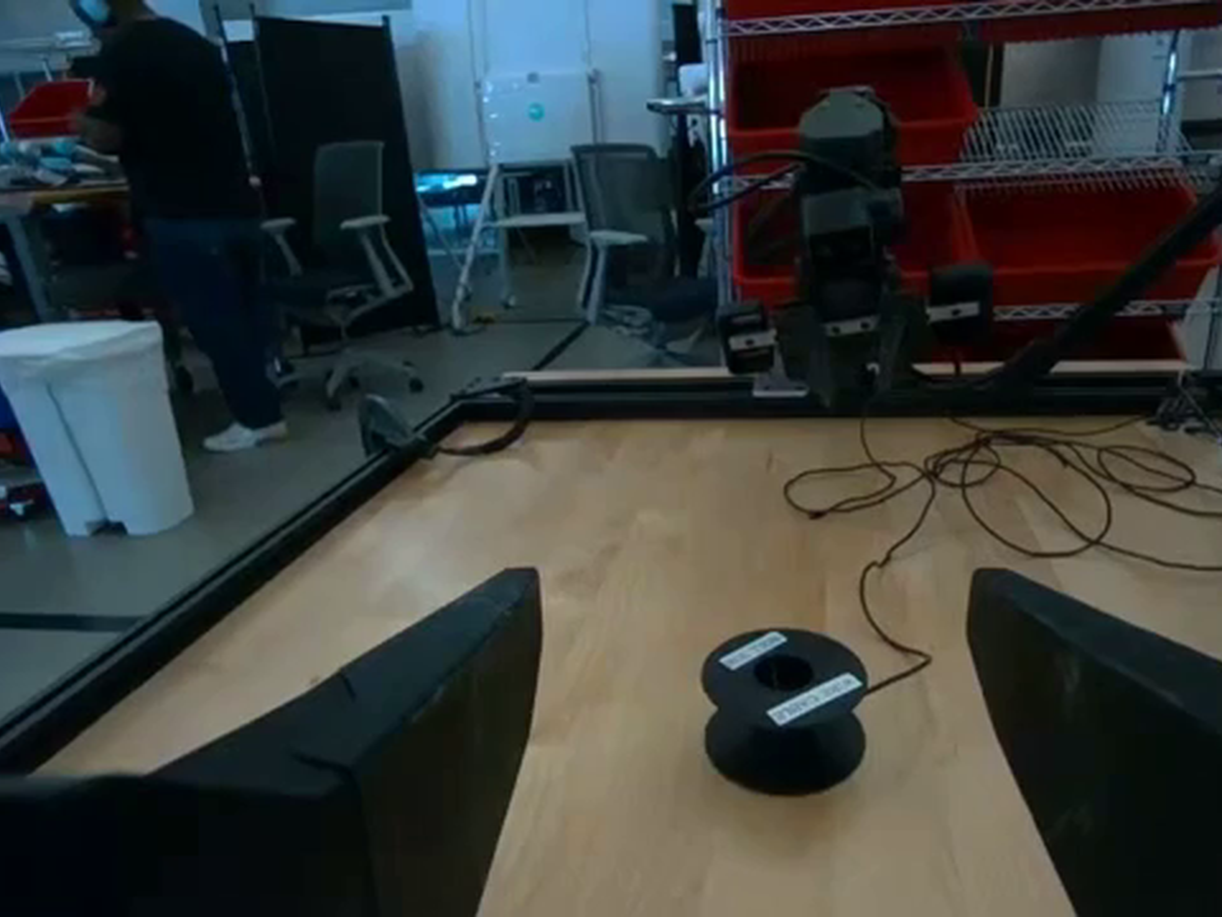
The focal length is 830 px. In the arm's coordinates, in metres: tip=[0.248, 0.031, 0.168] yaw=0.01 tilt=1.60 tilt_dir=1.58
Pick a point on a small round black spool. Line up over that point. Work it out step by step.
Small round black spool: pixel (793, 760)
Spot straight below the gripper: below the picture
Gap right in the picture ~ 0.021 m
Gap up in the picture ~ 0.180 m
Picture right, in the arm's axes = (cos(yaw), sin(yaw)) = (cos(0.01), sin(0.01)) = (1.000, 0.010)
Picture up, in the arm's axes = (-sin(yaw), cos(yaw)) = (-0.010, 1.000)
Move = gap right * picture right + gap up * picture up = 0.021 * (1.000, 0.010) + 0.180 * (-0.010, 1.000) = (0.019, 0.180) m
New position = tip + move = (0.248, 0.031) + (0.019, 0.180) = (0.267, 0.211) m
Length of the move = sqrt(0.019**2 + 0.180**2) = 0.181 m
Lined up before the move (within 0.02 m)? 0.181 >= 0.02, so no
